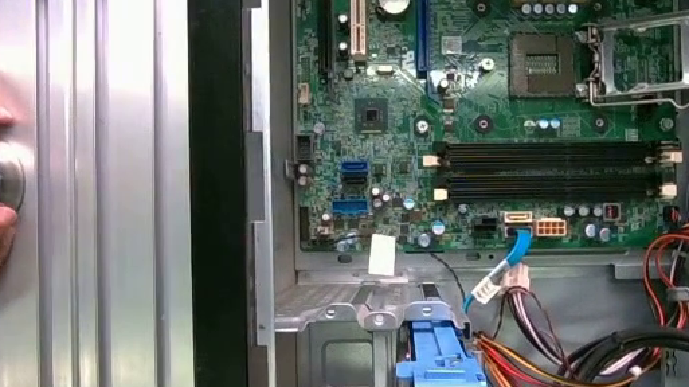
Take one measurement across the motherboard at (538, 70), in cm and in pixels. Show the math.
Real span: about 24.1 cm
Endpoints: (296, 70), (680, 70)
Span in the image = 680 - 296 = 384 px
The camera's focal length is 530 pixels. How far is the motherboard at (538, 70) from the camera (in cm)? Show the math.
Distance = focal length * real span / span in the image = 530 * 24.1 / 384 = 33.3 cm
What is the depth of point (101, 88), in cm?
35.5
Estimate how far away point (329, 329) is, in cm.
35.3
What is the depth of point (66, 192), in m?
0.356
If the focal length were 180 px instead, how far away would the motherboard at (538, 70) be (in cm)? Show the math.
Distance = focal length * real span / span in the image = 180 * 24.1 / 384 = 11.3 cm
